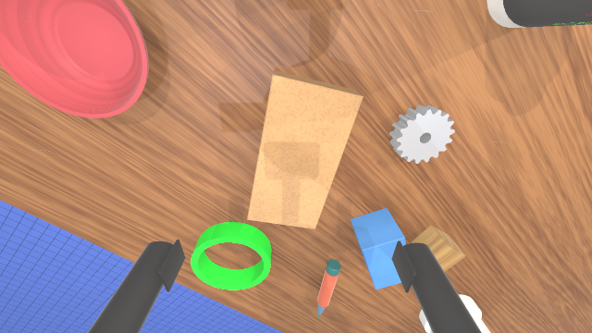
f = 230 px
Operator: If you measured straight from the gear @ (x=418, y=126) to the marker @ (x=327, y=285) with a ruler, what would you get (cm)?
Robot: 23.0 cm
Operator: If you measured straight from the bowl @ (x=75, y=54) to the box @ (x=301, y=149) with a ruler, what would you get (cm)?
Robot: 19.0 cm
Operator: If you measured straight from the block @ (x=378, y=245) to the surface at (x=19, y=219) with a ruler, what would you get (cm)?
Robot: 170.7 cm
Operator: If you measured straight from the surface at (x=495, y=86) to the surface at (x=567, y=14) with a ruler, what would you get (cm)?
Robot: 7.8 cm
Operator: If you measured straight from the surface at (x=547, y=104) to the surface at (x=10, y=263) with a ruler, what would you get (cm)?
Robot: 216.9 cm
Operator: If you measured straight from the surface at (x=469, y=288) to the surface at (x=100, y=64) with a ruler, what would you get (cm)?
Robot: 53.0 cm
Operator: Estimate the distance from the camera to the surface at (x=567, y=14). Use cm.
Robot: 13.9 cm
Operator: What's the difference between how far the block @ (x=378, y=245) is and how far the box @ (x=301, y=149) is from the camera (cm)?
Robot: 3.5 cm
